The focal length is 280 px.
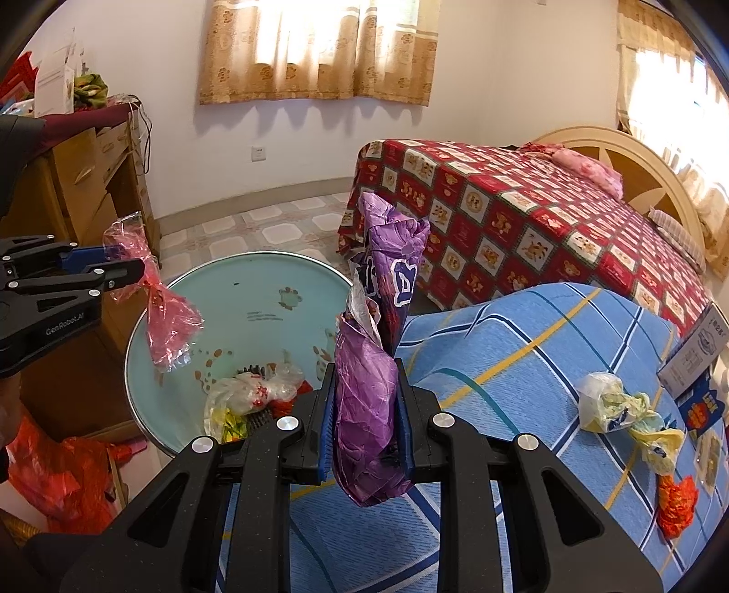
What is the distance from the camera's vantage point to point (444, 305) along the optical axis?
870 millimetres

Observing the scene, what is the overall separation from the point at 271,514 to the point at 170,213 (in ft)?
5.759

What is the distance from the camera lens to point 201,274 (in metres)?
0.262

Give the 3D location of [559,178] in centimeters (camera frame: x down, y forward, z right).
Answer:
(-60.4, 105.5, 99.7)

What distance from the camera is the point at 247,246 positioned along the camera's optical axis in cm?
132.2

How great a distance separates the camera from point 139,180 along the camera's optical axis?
89.4 cm

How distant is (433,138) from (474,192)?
5.858 ft

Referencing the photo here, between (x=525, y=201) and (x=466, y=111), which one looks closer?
(x=525, y=201)

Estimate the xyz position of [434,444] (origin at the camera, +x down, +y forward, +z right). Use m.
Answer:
(0.040, 0.068, 0.020)

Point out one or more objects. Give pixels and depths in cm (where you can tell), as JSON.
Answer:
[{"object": "red teddy bear blanket", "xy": [524, 218], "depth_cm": 54.8}, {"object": "box", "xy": [697, 351]}, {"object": "round blue bin", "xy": [255, 296], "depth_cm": 31.3}, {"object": "blue checked cloth", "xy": [524, 365], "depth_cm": 19.1}, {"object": "purple snack bag", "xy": [378, 365], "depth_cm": 10.0}, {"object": "wooden dresser", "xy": [87, 182]}]

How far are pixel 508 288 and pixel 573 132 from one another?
216.5 cm

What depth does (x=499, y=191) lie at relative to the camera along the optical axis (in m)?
0.592

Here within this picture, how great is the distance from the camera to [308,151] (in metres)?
1.586

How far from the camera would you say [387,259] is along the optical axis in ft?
0.419

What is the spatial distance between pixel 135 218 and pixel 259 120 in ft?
4.922

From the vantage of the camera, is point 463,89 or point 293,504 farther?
point 463,89

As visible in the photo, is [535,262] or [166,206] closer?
[535,262]

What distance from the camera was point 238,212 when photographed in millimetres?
1567
